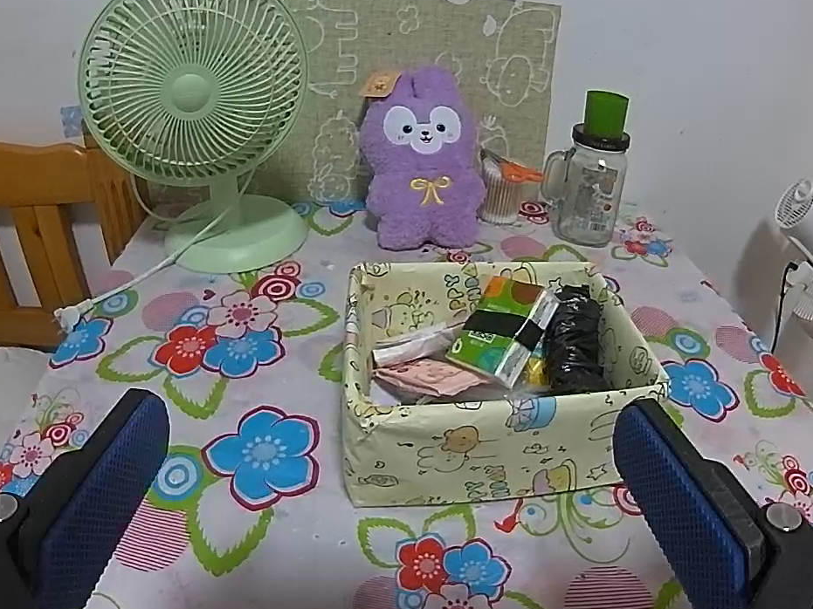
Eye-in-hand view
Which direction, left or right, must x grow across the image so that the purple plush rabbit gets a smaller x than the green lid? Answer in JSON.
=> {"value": "right"}
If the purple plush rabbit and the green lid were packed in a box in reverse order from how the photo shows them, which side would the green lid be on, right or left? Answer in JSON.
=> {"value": "left"}
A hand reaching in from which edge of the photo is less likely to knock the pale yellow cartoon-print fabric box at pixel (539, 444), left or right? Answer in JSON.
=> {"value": "left"}
